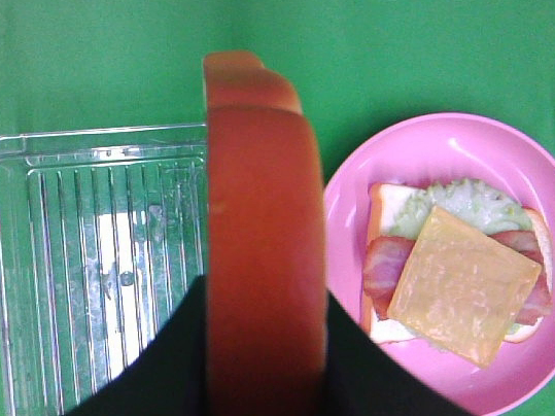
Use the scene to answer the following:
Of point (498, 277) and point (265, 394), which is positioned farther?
point (498, 277)

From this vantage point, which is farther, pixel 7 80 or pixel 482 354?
pixel 482 354

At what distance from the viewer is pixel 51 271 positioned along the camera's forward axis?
33.6cm

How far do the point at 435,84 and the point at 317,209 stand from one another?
13.29 inches

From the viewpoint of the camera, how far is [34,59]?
0.328m

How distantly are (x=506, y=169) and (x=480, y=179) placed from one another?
3.3 cm

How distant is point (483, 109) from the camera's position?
0.390 metres

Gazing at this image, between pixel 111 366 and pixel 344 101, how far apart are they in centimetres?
24.5

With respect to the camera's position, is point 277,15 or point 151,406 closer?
point 151,406

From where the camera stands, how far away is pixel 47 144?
32.4 centimetres

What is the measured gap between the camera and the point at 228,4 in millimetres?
350

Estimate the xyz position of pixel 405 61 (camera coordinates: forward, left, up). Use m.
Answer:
(0.377, -0.094, 0.109)

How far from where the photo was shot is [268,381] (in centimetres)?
7.3

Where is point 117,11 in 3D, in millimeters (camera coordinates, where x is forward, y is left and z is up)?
(336, 109, 134)

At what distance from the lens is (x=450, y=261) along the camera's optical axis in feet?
1.147

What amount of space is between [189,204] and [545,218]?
25.7cm

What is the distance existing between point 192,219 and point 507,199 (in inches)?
8.68

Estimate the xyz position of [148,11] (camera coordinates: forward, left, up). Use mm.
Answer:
(340, 88, 135)

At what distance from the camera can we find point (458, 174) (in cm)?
38.1

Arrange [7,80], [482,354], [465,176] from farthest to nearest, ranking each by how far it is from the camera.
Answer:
[465,176]
[482,354]
[7,80]

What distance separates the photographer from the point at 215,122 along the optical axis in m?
0.079

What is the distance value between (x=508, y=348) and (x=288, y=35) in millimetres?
278

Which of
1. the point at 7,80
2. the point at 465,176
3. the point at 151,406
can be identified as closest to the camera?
the point at 151,406
